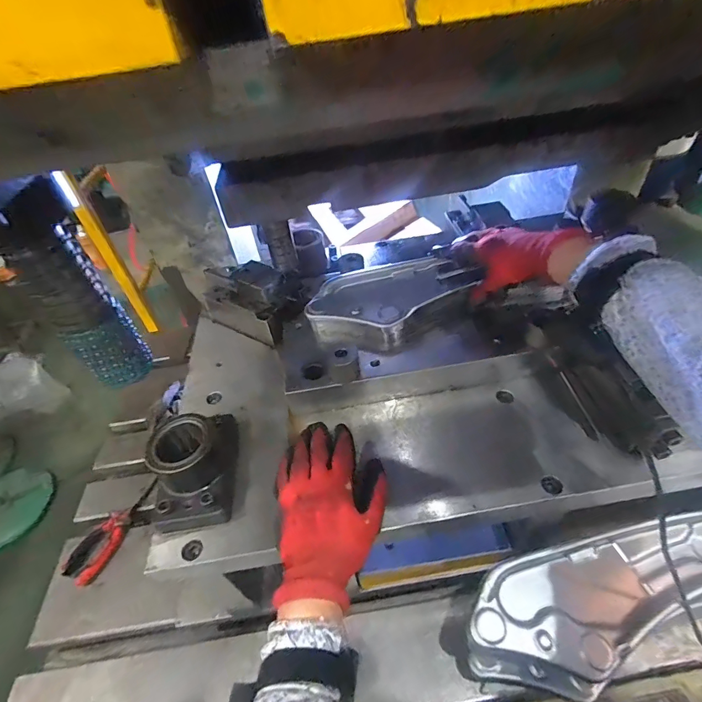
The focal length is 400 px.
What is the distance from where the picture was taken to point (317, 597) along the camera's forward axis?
0.348 meters

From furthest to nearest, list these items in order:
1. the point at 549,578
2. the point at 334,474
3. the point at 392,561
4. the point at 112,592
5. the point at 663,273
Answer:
the point at 112,592
the point at 392,561
the point at 549,578
the point at 334,474
the point at 663,273

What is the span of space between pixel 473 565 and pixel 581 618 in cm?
14.1

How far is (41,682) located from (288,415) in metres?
0.493

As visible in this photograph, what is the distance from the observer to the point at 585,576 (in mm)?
444

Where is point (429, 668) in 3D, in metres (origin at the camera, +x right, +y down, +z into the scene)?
(0.100, 0.407, 0.509)

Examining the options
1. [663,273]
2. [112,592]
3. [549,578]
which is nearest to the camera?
[663,273]

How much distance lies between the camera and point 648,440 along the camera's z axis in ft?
1.446

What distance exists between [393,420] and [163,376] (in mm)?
883

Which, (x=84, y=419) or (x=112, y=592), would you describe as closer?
(x=112, y=592)

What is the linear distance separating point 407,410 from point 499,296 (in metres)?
0.203

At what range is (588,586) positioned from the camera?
17.23 inches

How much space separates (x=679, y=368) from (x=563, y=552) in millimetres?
278

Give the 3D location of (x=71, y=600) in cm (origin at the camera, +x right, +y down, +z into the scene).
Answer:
(-42.2, 37.7, 60.0)

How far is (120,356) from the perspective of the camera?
1.019 feet

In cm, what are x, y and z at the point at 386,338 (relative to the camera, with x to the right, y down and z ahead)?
(4.7, -1.7, 53.3)

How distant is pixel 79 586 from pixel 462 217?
87.4 centimetres

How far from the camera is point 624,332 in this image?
33.8 cm

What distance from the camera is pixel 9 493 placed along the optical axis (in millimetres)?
2026

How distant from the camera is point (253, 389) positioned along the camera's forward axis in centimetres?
56.6

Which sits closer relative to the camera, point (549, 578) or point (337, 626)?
point (337, 626)

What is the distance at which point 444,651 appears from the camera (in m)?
0.517
